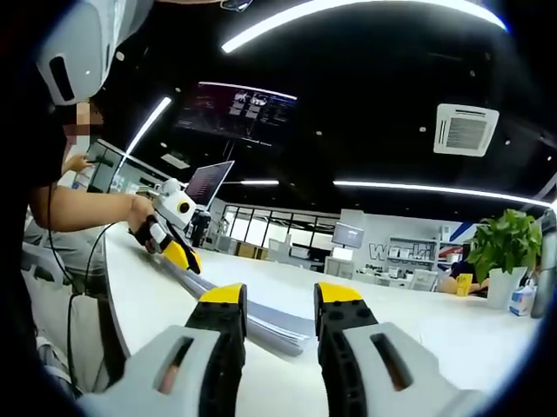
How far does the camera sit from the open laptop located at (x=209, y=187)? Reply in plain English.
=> The depth is 2.4ft.
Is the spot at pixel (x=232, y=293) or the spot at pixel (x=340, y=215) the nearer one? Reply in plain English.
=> It's the spot at pixel (x=232, y=293).
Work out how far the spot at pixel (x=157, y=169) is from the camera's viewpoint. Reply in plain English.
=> Around 17.9ft.
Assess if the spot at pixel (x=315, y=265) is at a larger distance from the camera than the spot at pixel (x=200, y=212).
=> yes
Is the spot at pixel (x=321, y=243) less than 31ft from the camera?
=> yes
